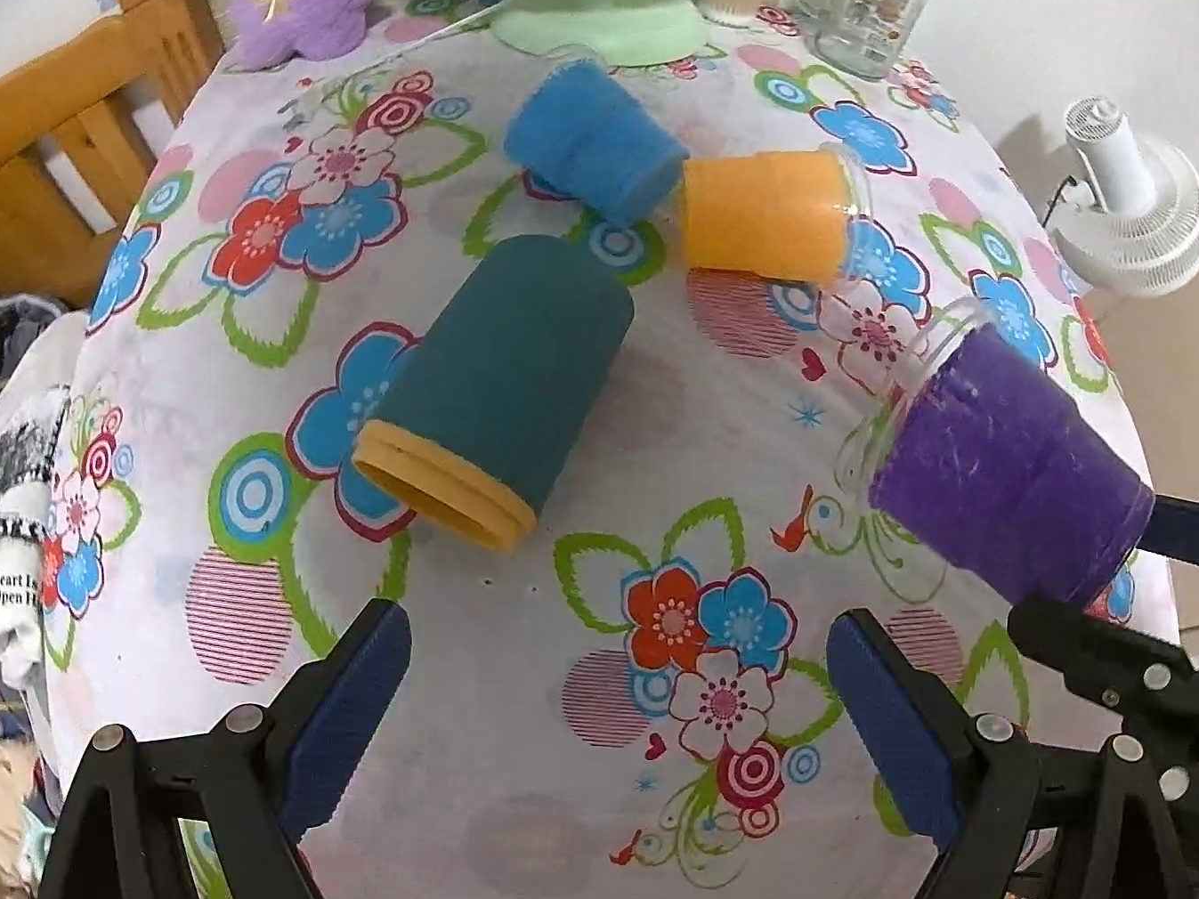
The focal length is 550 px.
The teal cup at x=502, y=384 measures 6.5 cm across.
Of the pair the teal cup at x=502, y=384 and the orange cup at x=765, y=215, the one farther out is the orange cup.
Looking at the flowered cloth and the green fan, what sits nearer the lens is the flowered cloth.
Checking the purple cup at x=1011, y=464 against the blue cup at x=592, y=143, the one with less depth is the purple cup.
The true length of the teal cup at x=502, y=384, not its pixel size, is 11.7 cm.
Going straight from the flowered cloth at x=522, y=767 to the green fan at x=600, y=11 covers 48.6 cm.
